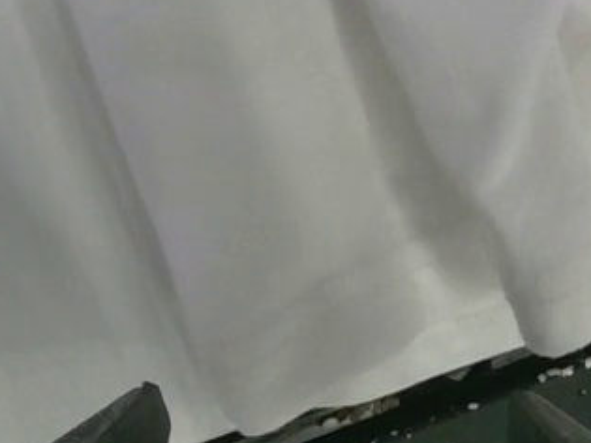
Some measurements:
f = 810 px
Prompt: Which of the spot at (x=445, y=228) and the spot at (x=106, y=64) is at the front, depth-wise? Reply in plain English.
Response: Between the spot at (x=106, y=64) and the spot at (x=445, y=228), the nearer to the camera turns out to be the spot at (x=106, y=64).

Prompt: Which of the spot at (x=98, y=164) and the spot at (x=184, y=397) is at the front, depth-wise? Reply in plain English.
Response: Between the spot at (x=184, y=397) and the spot at (x=98, y=164), the nearer to the camera turns out to be the spot at (x=98, y=164).

Prompt: what depth is the spot at (x=267, y=173) at
In mm, please. Reply in plain English.
Response: The spot at (x=267, y=173) sits 154 mm from the camera.

Prompt: the depth at the spot at (x=242, y=391)? In mm, please. Reply in plain English.
Response: The camera is separated from the spot at (x=242, y=391) by 170 mm.

Prompt: Estimate depth: the spot at (x=389, y=179). In mm, please. Reply in plain English.
Response: The z-distance from the camera to the spot at (x=389, y=179) is 160 mm.

Prompt: Estimate how far the spot at (x=184, y=397) lies from the spot at (x=242, y=391) in the physical scene. In mm, please. Reply in plain English.
Response: The segment joining the spot at (x=242, y=391) and the spot at (x=184, y=397) has a length of 12 mm.

Prompt: In three-dimensional space, how far apart are the spot at (x=389, y=179) and the spot at (x=98, y=164)? In mm, please. Reply in plain English.
Response: The spot at (x=389, y=179) and the spot at (x=98, y=164) sit about 55 mm from each other.

